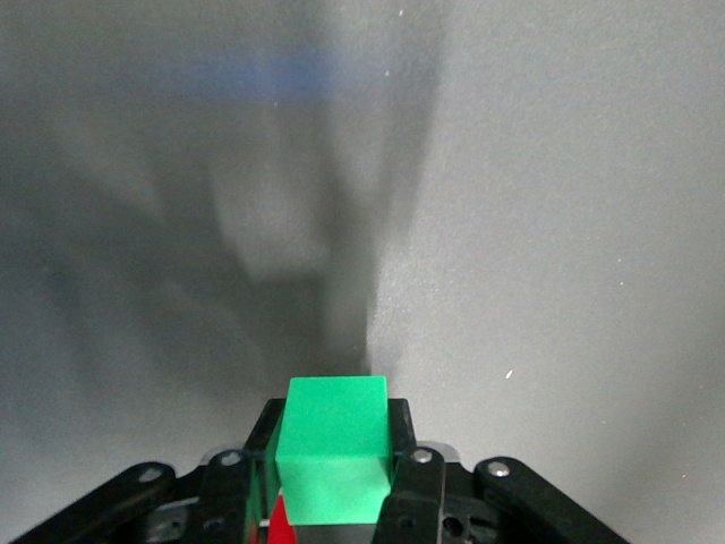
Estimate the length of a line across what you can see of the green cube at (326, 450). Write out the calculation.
True span ≈ 3.4 cm
Opposite edges: (276, 452), (390, 449)
Apparent span = √((390 - 276)² + (452 - 449)²) = 114 px
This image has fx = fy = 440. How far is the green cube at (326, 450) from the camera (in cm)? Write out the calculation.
Distance from the camera = focal length × true span / apparent span = 440 × 3.4 / 114 = 13.1 cm
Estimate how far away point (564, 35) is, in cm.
12.6
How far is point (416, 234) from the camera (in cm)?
15.7
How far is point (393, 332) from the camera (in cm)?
18.2
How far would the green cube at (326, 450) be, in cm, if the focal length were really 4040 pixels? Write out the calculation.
Distance from the camera = focal length × true span / apparent span = 4040 × 3.4 / 114 = 120.5 cm
